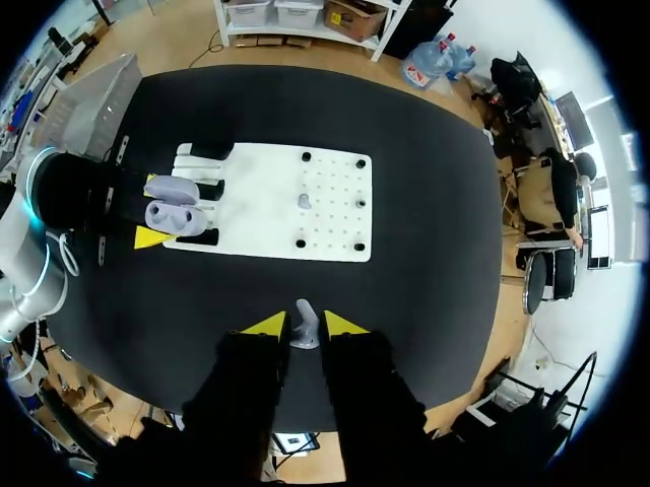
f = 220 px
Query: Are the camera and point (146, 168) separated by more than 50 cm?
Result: nope
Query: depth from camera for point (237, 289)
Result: roughly 27.2 cm
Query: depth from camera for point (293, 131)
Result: roughly 29.5 cm
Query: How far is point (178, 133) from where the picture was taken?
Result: roughly 26.9 cm
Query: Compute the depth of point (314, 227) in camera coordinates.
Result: roughly 28.5 cm
